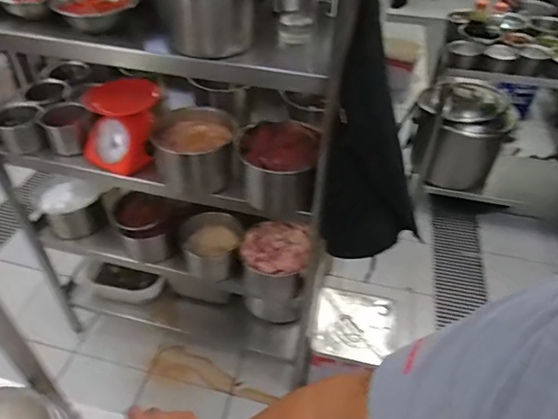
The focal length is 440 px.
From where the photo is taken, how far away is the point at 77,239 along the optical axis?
127.7cm

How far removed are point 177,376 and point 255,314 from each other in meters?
0.406

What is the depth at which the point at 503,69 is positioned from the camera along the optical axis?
5.090 ft

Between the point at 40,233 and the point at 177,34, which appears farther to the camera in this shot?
the point at 40,233

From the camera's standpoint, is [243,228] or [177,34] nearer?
[177,34]

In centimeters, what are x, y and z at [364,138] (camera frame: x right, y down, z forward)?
(14.7, -12.2, 76.2)

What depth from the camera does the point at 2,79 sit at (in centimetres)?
227.0

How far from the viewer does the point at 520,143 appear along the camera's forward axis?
2052 mm

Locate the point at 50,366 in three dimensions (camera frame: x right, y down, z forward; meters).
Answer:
(-0.798, 0.547, 1.502)

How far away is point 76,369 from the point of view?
1.537 metres

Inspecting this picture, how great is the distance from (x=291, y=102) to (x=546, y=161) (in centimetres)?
151.5

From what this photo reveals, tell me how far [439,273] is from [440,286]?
65 mm

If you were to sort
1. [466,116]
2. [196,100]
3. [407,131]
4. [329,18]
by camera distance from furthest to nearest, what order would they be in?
[407,131] > [466,116] > [196,100] > [329,18]

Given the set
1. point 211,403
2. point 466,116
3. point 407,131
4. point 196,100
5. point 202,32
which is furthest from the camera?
point 407,131

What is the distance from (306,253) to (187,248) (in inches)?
13.54

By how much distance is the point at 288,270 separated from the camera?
1.093 m

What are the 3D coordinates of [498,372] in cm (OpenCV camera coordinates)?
(11.1, 8.2, 22.7)

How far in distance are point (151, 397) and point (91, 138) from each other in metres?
0.993

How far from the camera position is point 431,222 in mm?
2072

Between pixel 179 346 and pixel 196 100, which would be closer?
pixel 196 100

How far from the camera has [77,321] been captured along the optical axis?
60.11 inches

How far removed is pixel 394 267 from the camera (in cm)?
182.1

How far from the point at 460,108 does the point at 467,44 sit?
0.765 feet
